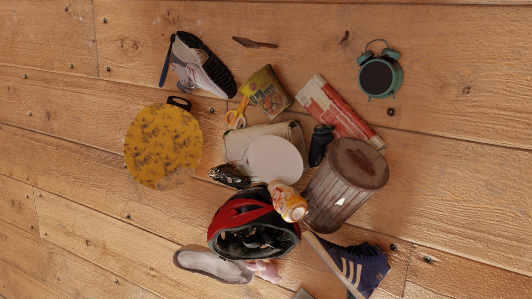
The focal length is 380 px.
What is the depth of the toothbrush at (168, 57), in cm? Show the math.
Edges: (174, 33), (160, 87)
Real size across the view: about 16.0 cm
Apparent size = sqrt((174 - 160)^2 + (87 - 33)^2) = 56 px
Depth = focal length * real size / apparent size = 380 * 16.0 / 56 = 108.6 cm
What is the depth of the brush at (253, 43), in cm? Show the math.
Edges: (231, 38), (277, 48)
Real size across the view: about 10.4 cm
Apparent size = sqrt((277 - 231)^2 + (48 - 38)^2) = 47 px
Depth = focal length * real size / apparent size = 380 * 10.4 / 47 = 84.1 cm
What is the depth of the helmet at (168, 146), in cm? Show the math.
Edges: (163, 103), (163, 190)
Real size across the view: about 24.6 cm
Apparent size = 190 - 103 = 87 px
Depth = focal length * real size / apparent size = 380 * 24.6 / 87 = 107.4 cm
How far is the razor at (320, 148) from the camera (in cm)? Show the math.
Edges: (324, 124), (316, 166)
Real size across the view: about 10.0 cm
Apparent size = sqrt((324 - 316)^2 + (166 - 124)^2) = 43 px
Depth = focal length * real size / apparent size = 380 * 10.0 / 43 = 88.4 cm
